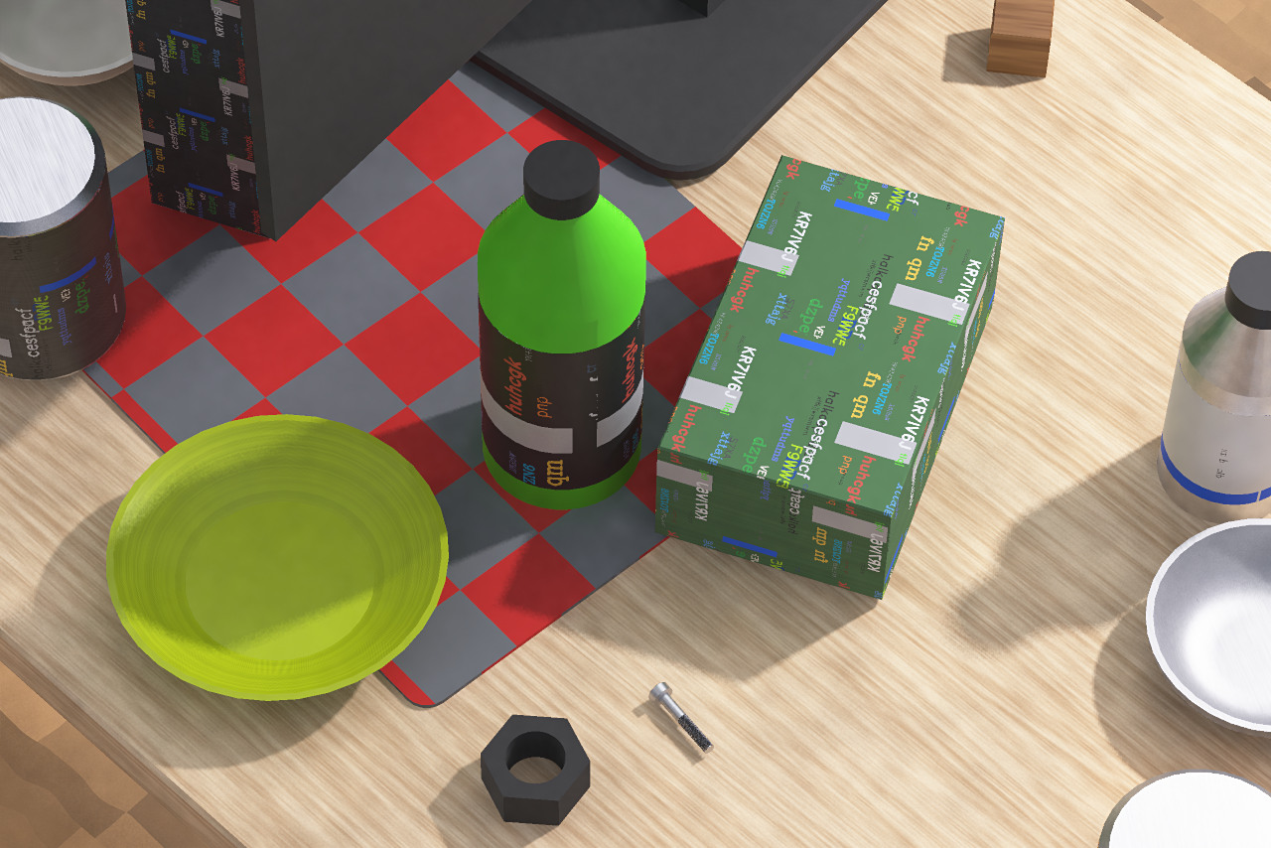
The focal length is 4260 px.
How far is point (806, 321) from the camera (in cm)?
178.1
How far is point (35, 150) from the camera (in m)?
1.769
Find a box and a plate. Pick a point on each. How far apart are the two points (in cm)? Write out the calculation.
Box: pixel (828, 376), depth ≈ 176.5 cm
Plate: pixel (277, 557), depth ≈ 178.2 cm
Offset in the image plane ≈ 24.2 cm
Depth offset = 178.2 - 176.5 = 1.7 cm
Distance = sqrt(offset in the image plane^2 + depth offset^2) = sqrt(24.2^2 + 1.7^2) = 24.3 cm
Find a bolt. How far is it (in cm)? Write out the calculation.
Position in the image: (679, 715)
Edges: (654, 687), (713, 747)
Span in the image = sqrt((713 - 654)^2 + (747 - 687)^2) = 84 px
Real span ≈ 3.5 cm
Depth = focal length * real span / span in the image = 4260 * 3.5 / 84 = 177.5 cm
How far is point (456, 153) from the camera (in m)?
1.912
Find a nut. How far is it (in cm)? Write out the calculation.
Position in the image: (531, 744)
Edges: (481, 766), (590, 774)
Span in the image = sqrt((590 - 481)^2 + (774 - 766)^2) = 109 px
Real span ≈ 4.4 cm
Depth = focal length * real span / span in the image = 4260 * 4.4 / 109 = 172.0 cm
